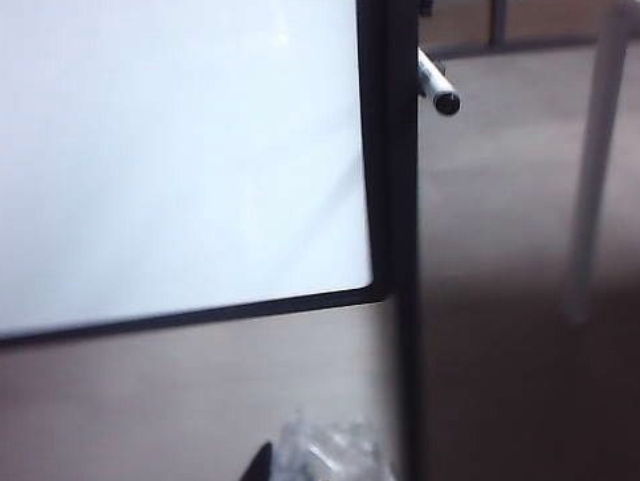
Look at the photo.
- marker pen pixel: <437, 85>
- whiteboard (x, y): <133, 101>
